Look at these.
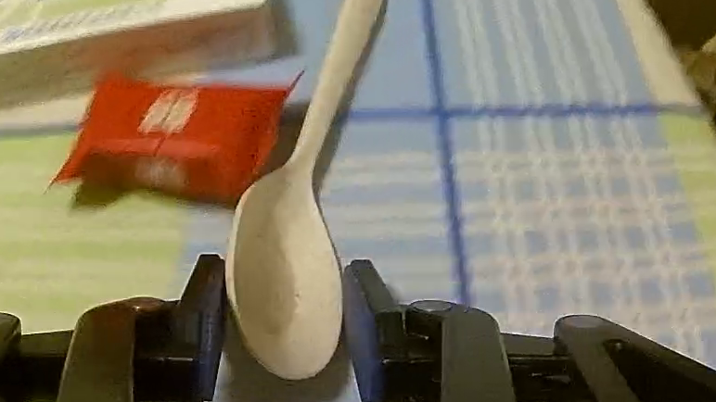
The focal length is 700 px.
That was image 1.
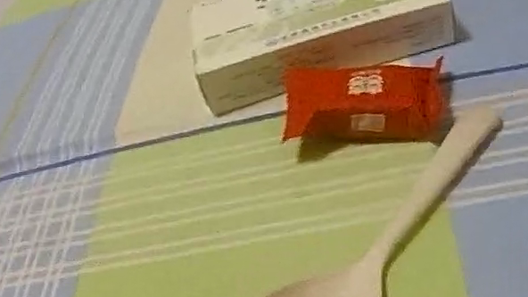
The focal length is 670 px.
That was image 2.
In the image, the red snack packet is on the right.
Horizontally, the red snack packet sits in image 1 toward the left.
